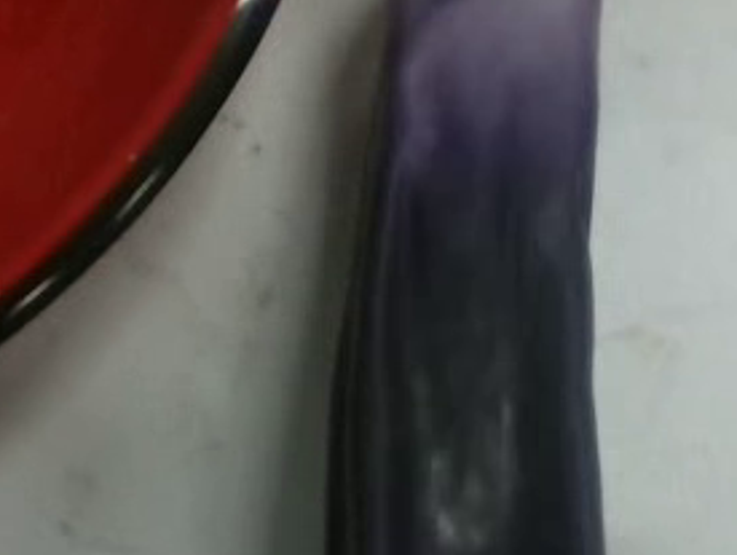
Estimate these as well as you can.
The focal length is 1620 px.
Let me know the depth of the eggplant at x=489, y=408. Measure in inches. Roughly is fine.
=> 7
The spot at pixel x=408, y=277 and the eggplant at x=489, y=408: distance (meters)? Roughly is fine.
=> 0.02
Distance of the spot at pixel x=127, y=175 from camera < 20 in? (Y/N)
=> Y.
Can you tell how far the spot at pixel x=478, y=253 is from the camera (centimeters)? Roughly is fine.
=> 19
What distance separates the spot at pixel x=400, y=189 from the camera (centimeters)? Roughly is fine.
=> 19
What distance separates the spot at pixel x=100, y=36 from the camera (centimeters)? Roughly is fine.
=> 24
